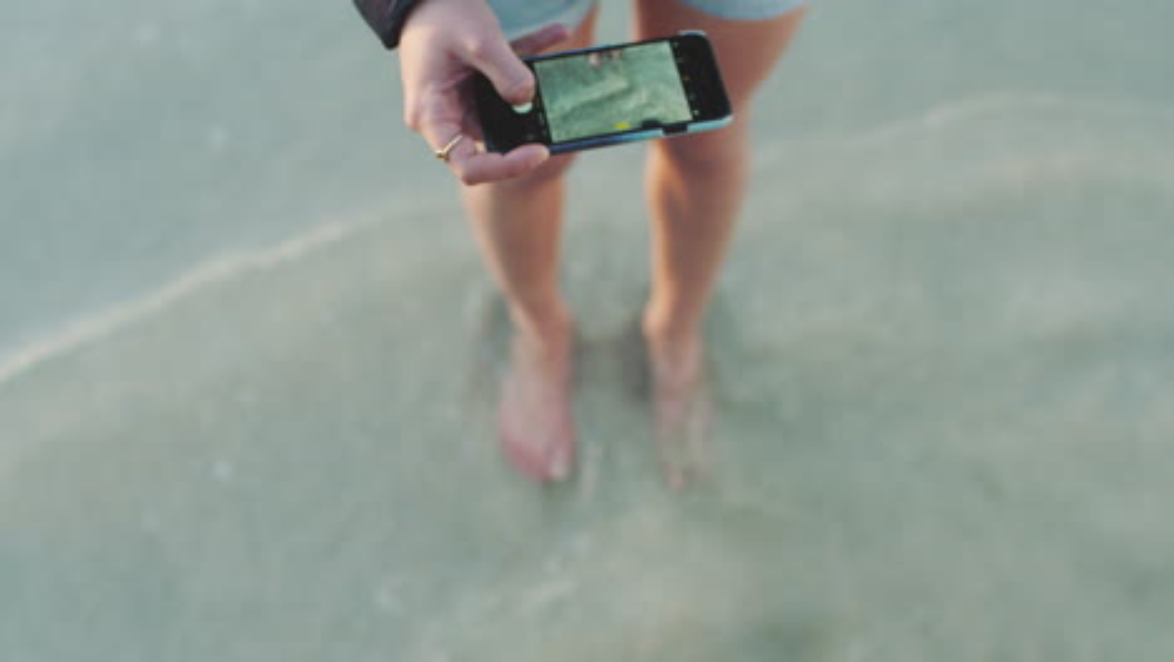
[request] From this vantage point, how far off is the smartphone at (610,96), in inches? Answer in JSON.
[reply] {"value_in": 33.6}
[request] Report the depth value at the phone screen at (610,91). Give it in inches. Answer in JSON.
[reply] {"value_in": 33.7}
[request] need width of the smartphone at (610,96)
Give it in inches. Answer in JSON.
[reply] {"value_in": 2.2}
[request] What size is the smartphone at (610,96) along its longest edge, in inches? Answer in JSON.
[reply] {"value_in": 5.4}
